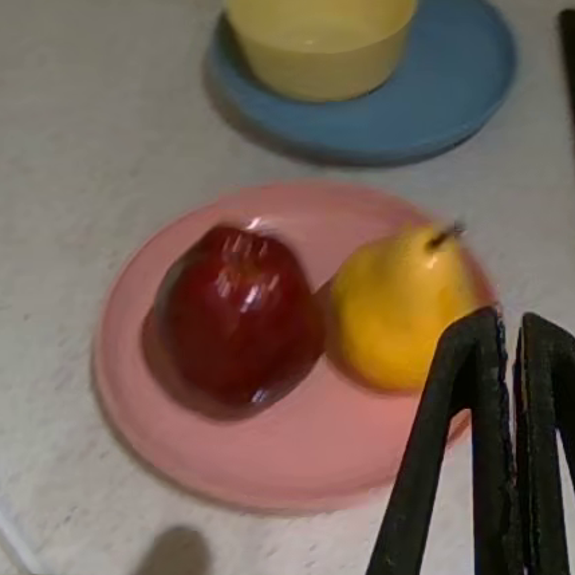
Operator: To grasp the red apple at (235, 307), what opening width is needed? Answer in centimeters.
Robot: roughly 6.6 cm
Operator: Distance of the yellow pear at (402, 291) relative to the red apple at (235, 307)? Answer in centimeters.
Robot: 7.0 cm
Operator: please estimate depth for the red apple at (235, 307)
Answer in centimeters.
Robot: 33.7 cm, roughly.
